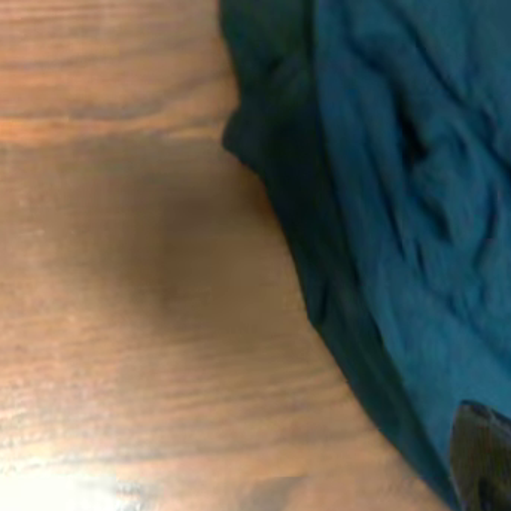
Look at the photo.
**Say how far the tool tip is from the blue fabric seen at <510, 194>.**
22.7 centimeters.

